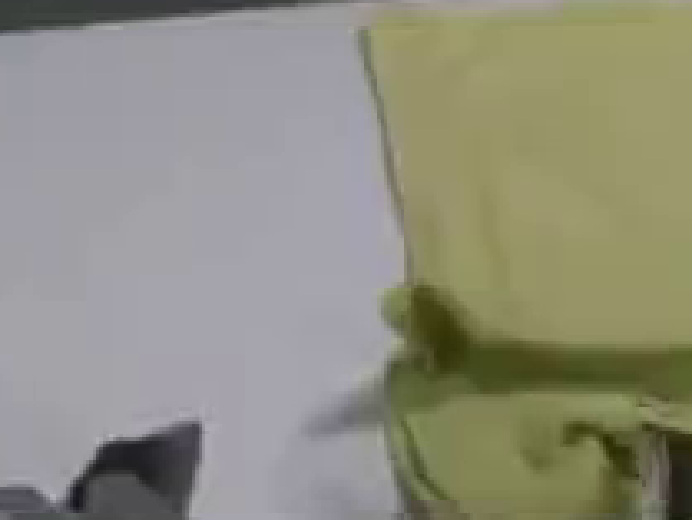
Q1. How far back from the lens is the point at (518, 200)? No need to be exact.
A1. 0.34 m

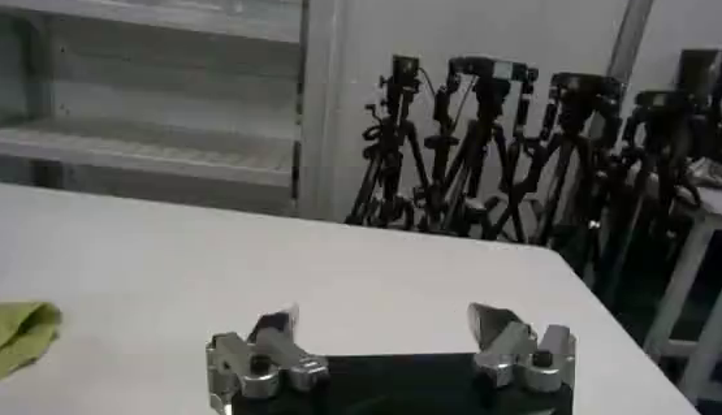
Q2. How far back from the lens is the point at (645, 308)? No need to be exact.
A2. 1.42 m

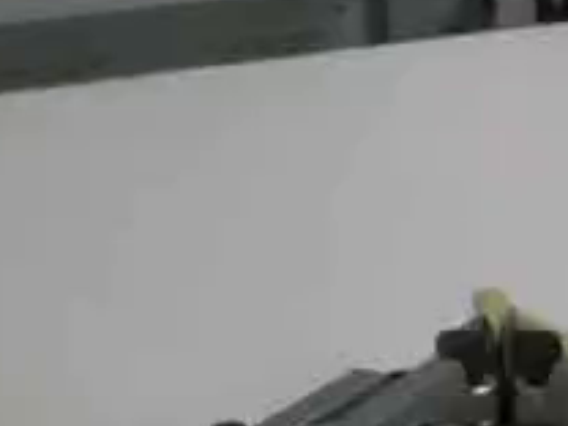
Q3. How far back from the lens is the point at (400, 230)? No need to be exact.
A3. 0.38 m

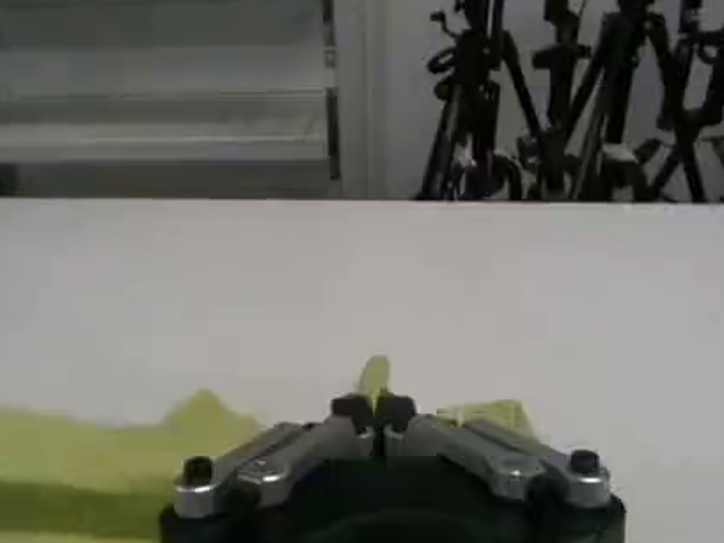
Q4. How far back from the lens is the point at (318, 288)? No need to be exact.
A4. 0.42 m

